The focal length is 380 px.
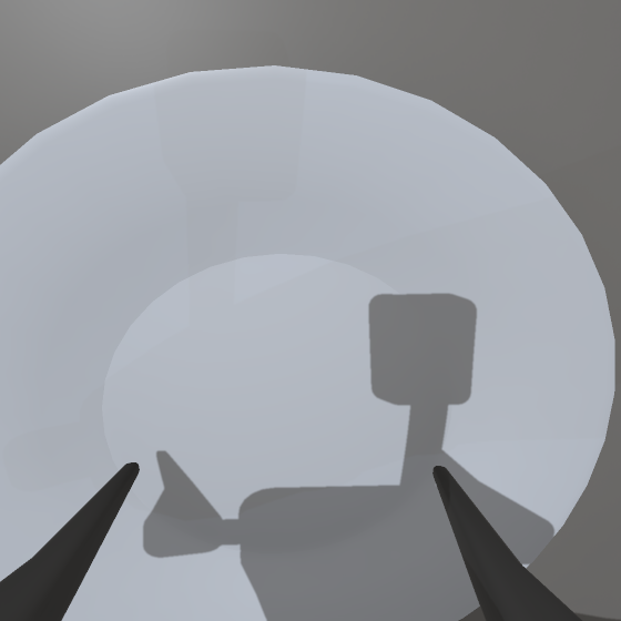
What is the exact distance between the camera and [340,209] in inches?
4.93

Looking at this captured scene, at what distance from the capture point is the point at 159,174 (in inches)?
4.39

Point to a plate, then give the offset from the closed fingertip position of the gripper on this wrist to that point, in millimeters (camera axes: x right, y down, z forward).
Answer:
[289, 348], offset (1, -43, 6)

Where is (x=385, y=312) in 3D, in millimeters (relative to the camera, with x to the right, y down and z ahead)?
(28, 1, 145)

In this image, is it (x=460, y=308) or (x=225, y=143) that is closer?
(x=225, y=143)

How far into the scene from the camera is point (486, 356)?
149mm

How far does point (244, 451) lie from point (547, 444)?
12.3cm

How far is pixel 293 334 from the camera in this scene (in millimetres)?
145

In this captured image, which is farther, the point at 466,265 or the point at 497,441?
the point at 497,441

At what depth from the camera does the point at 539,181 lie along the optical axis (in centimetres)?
11.3

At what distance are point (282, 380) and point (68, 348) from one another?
7.7cm

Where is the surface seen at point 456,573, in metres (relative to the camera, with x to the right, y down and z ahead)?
(0.066, 0.120, 0.174)

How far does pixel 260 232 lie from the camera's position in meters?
0.129

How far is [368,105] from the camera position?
10.4 centimetres

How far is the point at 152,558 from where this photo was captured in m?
0.168

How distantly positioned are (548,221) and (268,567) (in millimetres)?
185

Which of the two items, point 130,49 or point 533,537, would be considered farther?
point 533,537

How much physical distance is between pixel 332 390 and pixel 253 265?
0.194 ft
